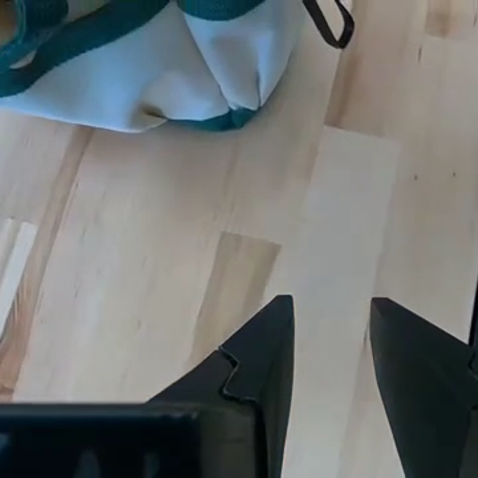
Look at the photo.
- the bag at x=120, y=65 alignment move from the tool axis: 8 centimeters left, 6 centimeters up
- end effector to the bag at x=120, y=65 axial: 10 centimeters
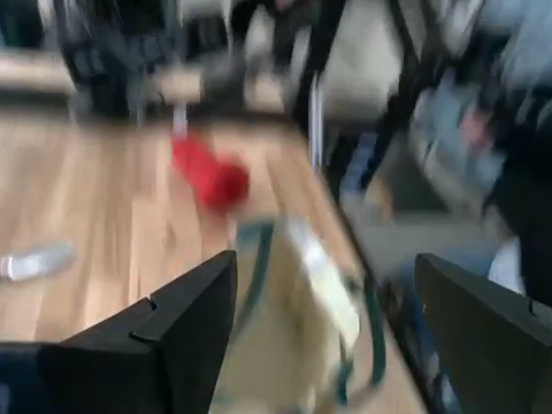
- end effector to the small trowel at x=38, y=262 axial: 28 centimeters
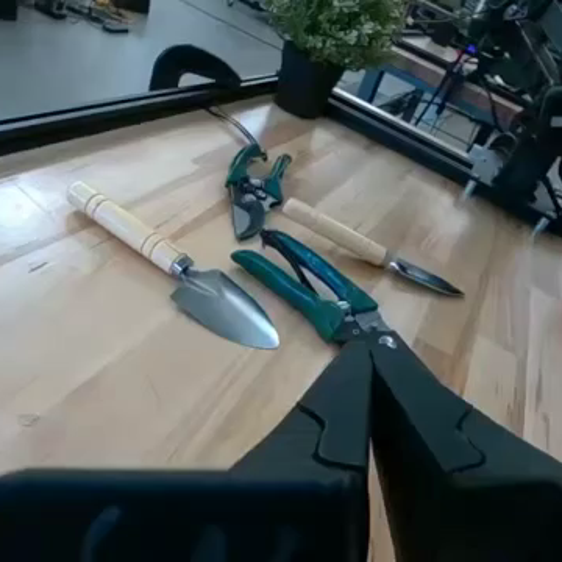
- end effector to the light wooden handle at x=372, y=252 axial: 26 centimeters
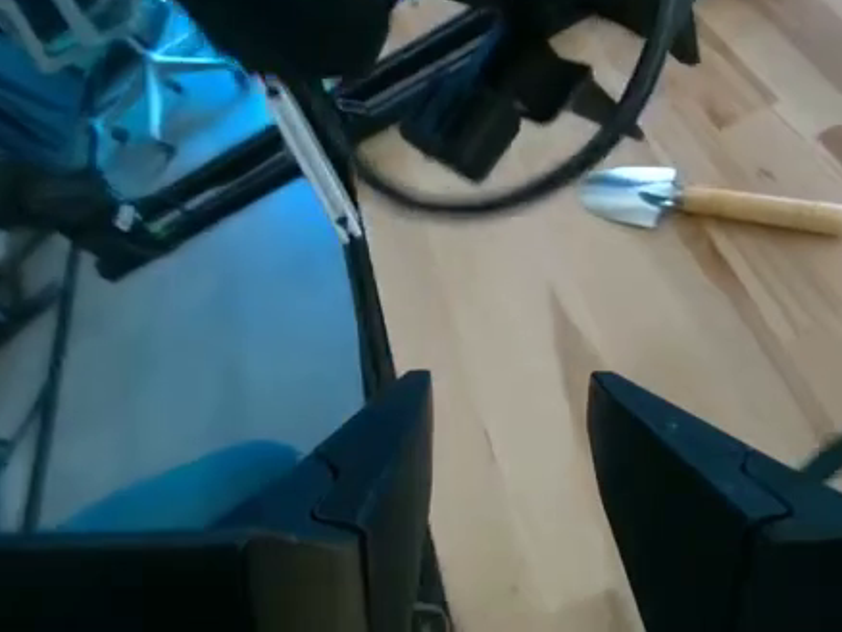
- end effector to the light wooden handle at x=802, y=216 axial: 25 centimeters
